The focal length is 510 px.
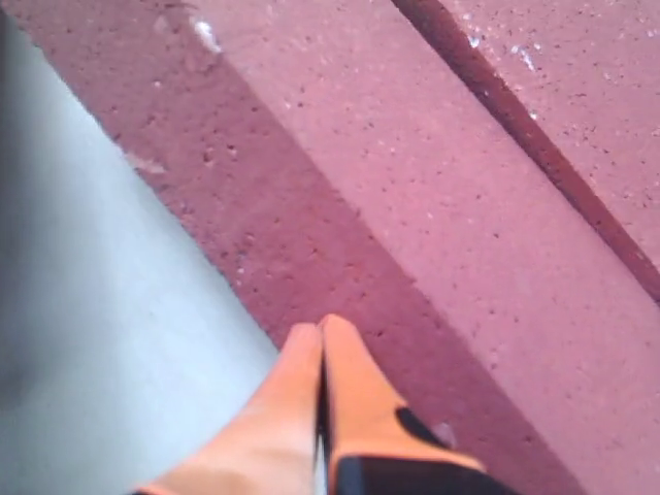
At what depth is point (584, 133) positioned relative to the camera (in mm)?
196

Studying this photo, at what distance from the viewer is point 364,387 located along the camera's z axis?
86mm

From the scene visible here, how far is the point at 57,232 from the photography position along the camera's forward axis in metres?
0.20

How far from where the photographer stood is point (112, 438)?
0.601 ft

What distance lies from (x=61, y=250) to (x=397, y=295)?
0.14m

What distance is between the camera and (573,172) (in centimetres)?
19.1

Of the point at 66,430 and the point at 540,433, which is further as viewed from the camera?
the point at 66,430

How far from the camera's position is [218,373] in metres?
0.20

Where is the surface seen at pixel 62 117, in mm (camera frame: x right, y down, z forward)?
(-109, -45, 211)

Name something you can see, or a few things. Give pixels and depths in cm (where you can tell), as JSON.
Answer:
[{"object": "pale table", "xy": [84, 290], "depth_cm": 19.5}, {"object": "red brick", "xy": [433, 186]}]

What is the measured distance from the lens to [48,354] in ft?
0.61

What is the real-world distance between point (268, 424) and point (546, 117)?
0.546ft

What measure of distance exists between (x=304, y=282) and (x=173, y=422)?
100mm

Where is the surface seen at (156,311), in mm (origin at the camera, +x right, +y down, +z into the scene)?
(-66, 33, 197)

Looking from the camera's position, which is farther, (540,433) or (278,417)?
(540,433)

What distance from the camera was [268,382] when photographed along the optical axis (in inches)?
3.48

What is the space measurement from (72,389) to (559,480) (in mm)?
161

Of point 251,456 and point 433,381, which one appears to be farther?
point 433,381
